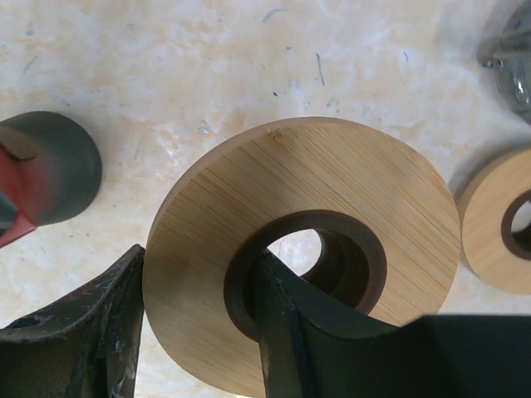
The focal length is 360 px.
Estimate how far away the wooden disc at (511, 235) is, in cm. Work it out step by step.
Actual span ~ 11.3 cm
Edge pixels: (511, 153), (511, 292)
Span in the image = 292 - 153 = 139 px
Depth = focal length * actual span / span in the image = 360 * 11.3 / 139 = 29.3 cm
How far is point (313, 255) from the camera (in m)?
0.31
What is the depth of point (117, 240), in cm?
31.4
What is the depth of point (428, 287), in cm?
13.9
